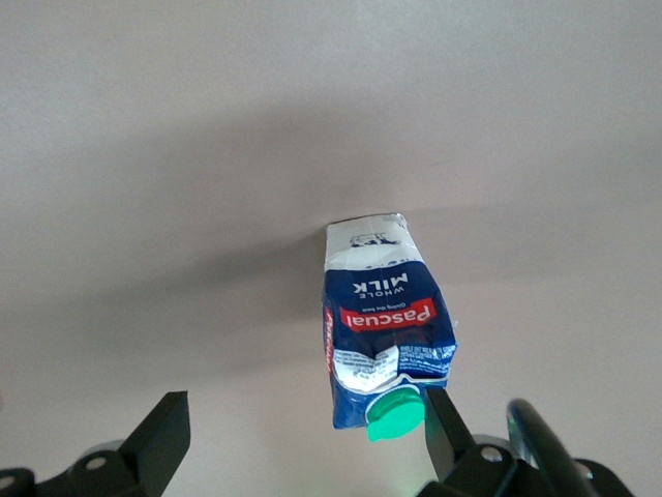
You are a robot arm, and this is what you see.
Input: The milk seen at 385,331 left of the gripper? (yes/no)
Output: no
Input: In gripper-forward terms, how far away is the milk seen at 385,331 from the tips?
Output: About 5.3 cm, forward only.
